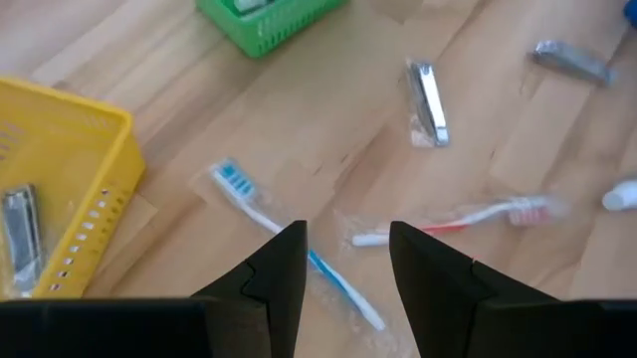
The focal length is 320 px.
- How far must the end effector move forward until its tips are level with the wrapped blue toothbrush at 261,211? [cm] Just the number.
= 11.8
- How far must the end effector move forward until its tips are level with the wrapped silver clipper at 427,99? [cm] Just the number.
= 18.8
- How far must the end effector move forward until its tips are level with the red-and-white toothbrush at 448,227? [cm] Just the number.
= 12.3
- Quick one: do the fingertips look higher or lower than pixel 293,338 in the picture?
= higher
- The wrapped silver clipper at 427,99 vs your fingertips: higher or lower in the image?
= higher
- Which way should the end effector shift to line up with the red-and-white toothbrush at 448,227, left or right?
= right
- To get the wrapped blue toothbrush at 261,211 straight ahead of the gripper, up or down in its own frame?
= down
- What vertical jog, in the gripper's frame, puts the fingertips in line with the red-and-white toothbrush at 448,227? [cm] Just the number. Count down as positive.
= 6.1
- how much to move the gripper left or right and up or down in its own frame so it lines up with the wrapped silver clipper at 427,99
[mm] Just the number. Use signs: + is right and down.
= [81, -27]
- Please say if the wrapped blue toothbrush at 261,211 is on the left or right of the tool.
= left
